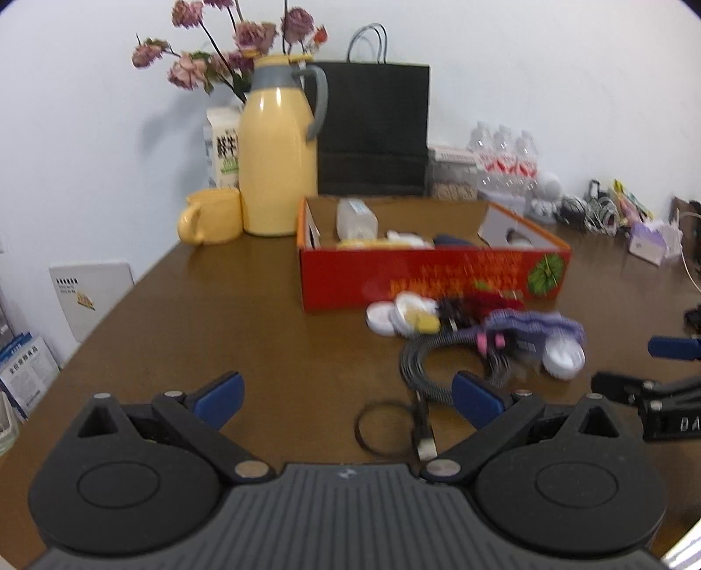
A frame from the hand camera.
Estimate the true distance between pixel (336, 288) and the yellow thermos at (277, 157). No need to be exact. Tell me briefly. Roughly 0.28 metres.
Range to pixel (336, 288)? No need to be exact. Tell me briefly. Roughly 0.32 metres.
Depth to the yellow thermos at (277, 157), please. No need to be exact. Tell me briefly. The depth is 0.48 metres.
Is the separation between the white ribbed lid at (565, 356) and the camera under 0.1 metres? Answer yes or no. No
What's the camera's distance to the purple cloth pouch at (532, 327)? No need to be exact. Tell me briefly. Approximately 0.24 metres.
Quick one: depth of pixel (393, 437)? No need to be exact. Tell me briefly. Approximately 0.20 metres.
Camera-to-pixel (497, 555) range? No need to be exact. Tell me briefly. 0.03 metres from the camera.
Tell me how far into the scene the red cardboard box at (432, 281) sits, measured from the camera. No need to be exact. Tell me briefly. The red cardboard box at (432, 281) sits about 0.33 metres away.
